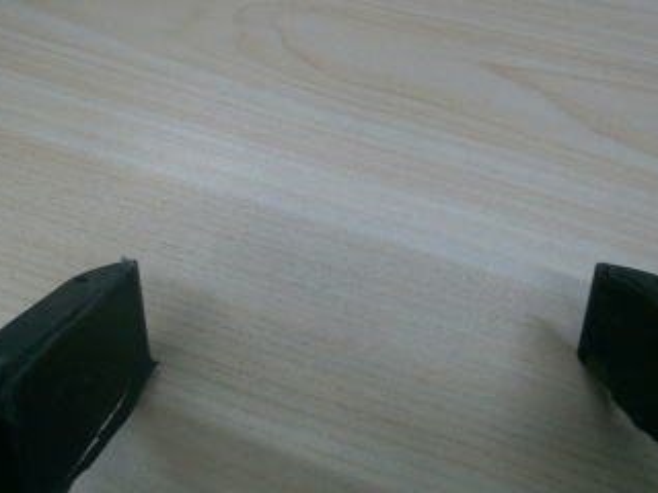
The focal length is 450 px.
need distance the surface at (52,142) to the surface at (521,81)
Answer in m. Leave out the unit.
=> 0.137
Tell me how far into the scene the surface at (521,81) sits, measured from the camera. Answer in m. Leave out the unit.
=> 0.135
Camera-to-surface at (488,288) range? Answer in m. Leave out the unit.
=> 0.104
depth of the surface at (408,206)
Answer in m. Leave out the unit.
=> 0.114
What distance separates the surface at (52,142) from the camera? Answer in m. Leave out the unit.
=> 0.122
